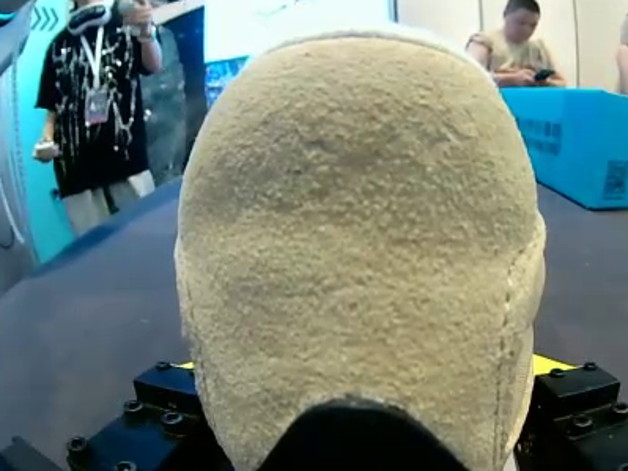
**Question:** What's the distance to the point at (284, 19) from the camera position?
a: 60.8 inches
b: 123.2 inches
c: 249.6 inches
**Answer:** a

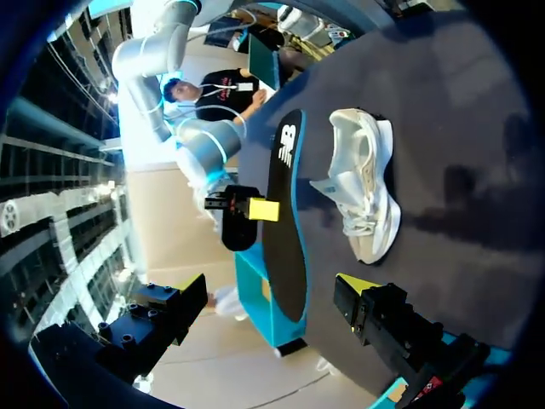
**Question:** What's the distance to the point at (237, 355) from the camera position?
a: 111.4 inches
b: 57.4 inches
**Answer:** b

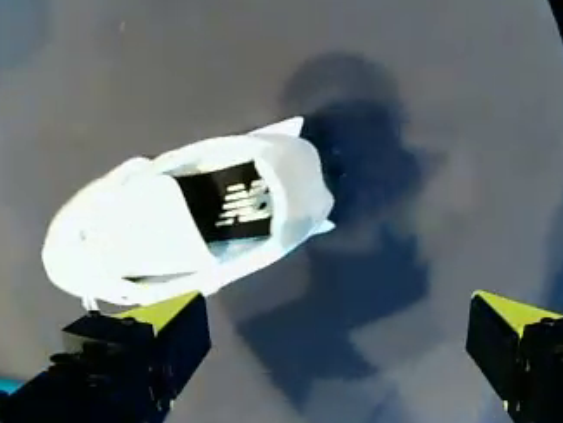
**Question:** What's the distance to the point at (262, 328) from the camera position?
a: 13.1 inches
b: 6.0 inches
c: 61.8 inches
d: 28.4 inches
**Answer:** a

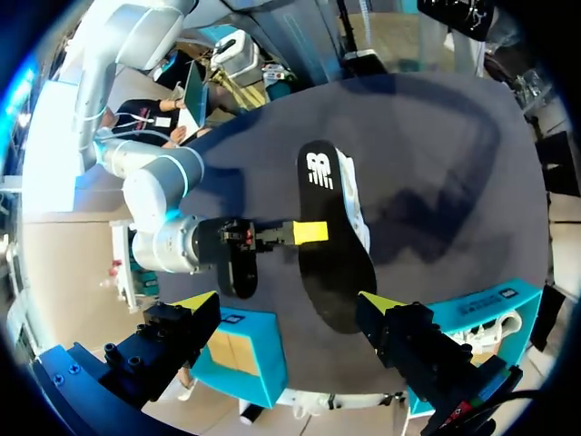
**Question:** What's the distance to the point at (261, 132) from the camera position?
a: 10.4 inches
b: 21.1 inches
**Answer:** b

